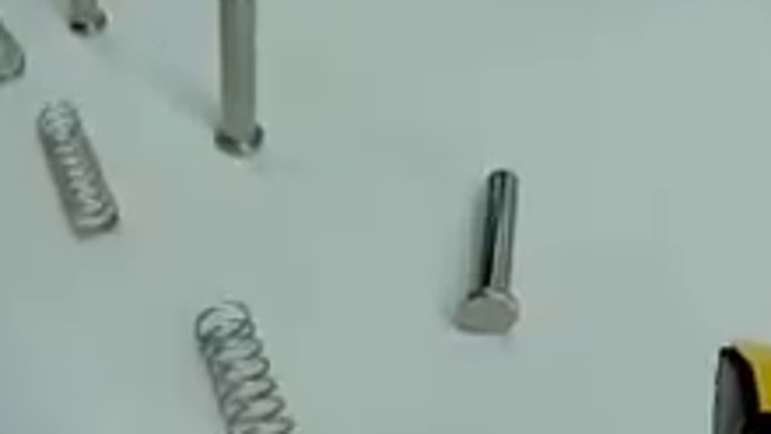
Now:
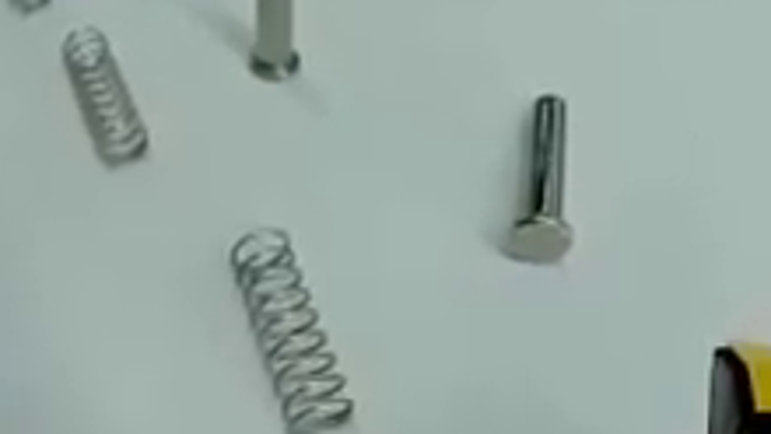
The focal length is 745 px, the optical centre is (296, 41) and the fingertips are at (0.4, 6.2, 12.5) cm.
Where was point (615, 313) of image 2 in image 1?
[572, 376]
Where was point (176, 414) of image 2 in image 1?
out of view
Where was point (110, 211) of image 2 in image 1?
[81, 281]
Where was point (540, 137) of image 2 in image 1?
[492, 211]
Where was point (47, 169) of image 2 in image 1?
[20, 238]
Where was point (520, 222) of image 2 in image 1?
[470, 294]
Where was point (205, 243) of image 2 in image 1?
[171, 314]
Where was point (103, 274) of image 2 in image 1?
[74, 342]
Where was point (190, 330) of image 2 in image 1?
[157, 397]
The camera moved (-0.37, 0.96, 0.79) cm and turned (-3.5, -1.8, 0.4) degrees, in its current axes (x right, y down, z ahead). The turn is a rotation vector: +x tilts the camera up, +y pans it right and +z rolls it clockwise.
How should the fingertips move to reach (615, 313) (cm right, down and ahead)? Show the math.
In image 1: (572, 376)
Lens distortion: too large to triangulate
Depth ≈ 17.1 cm
Right of the camera ≈ 8.2 cm
Down from the camera ≈ 7.1 cm
From the fingertips = (right, down, depth) - fingertips = (8.2, 7.1, 17.1) - (0.4, 6.2, 12.5) = (7.8, 0.9, 4.6) cm
Between the fingers? no
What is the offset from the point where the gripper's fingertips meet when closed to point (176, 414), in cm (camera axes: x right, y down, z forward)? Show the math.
In image 1: out of view, so can't triangulate
Depth ≈ 15.2 cm
Right of the camera ≈ -2.7 cm
Down from the camera ≈ 8.5 cm
From the fingertips = (right, down, depth) - fingertips = (-2.7, 8.5, 15.2) - (0.4, 6.2, 12.5) = (-3.1, 2.3, 2.7) cm
Between the fingers? no
